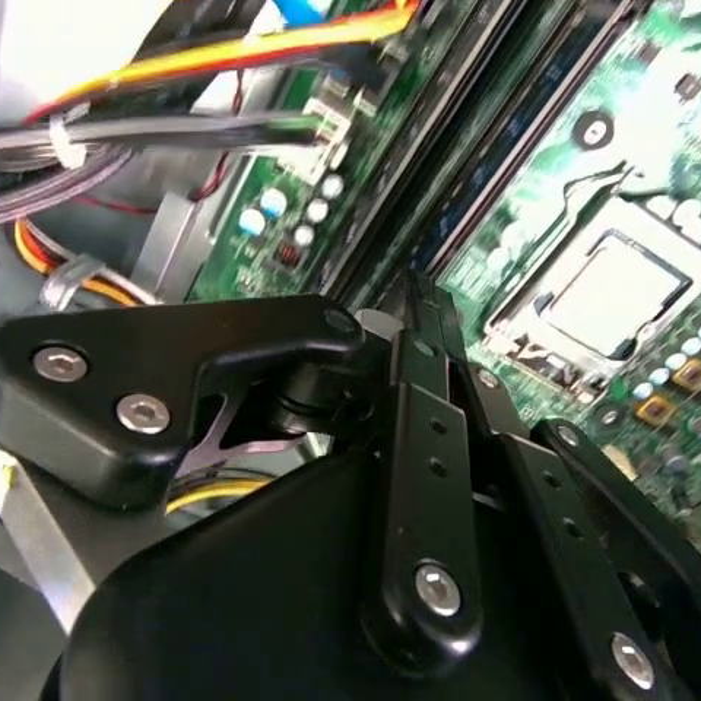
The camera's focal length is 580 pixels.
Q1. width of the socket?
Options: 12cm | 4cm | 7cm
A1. 7cm

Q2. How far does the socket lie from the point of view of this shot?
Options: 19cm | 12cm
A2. 19cm

